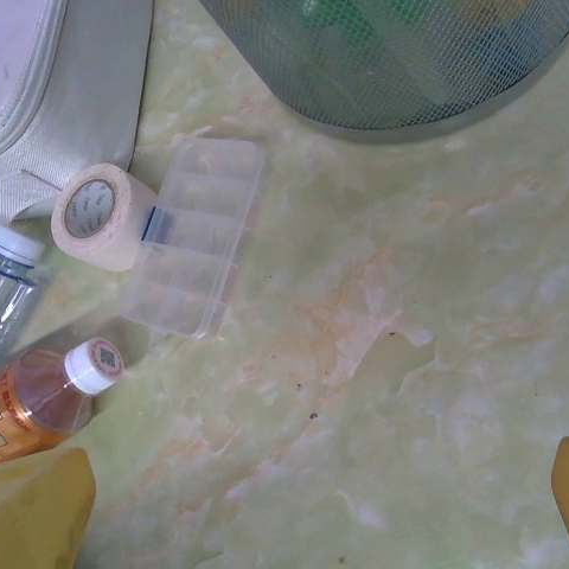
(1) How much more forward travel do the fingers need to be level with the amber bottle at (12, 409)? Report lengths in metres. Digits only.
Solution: 0.132
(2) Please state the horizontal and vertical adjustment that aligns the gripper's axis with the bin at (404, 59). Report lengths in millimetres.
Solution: right: 40, then up: 78
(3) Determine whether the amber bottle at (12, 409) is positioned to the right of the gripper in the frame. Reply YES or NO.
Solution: NO
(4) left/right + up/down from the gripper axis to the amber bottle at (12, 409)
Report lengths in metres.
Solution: left: 0.168, then down: 0.097
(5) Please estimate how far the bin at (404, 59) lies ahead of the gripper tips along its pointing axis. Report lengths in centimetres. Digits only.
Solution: 16.5
